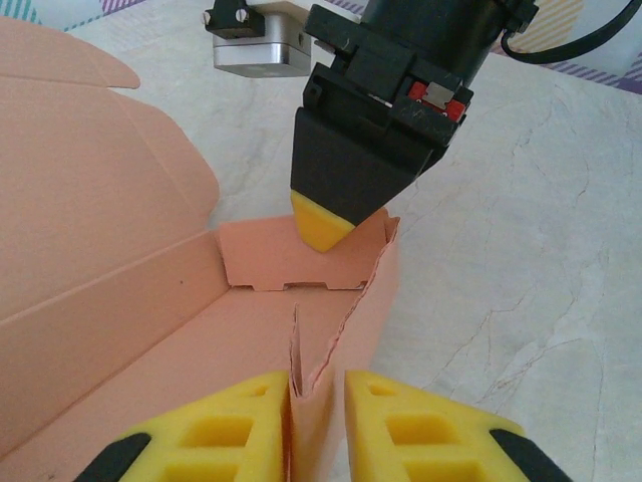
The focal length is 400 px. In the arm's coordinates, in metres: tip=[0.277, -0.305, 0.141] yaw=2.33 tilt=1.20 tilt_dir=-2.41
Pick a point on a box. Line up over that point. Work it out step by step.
Box: at (99, 231)
Spot straight below the gripper: (318, 391)
Offset right in the picture ≈ -0.092 m
Offset up in the picture ≈ 0.083 m
Picture right, in the arm's axes = (cos(yaw), sin(yaw)) = (cos(2.33), sin(2.33)) = (-0.688, 0.725)
Picture up, in the arm's axes = (-sin(yaw), cos(yaw)) = (-0.725, -0.688)
Move = offset right · picture right + offset up · picture up = -0.092 · (-0.688, 0.725) + 0.083 · (-0.725, -0.688) = (0.003, -0.124) m
Goal = tip + move = (0.277, -0.305) + (0.003, -0.124) = (0.280, -0.429) m
Distance to move = √(0.003² + (-0.124)²) = 0.124 m
Lined up before the move (within 0.02 m)? 0.124 ≥ 0.02, so no
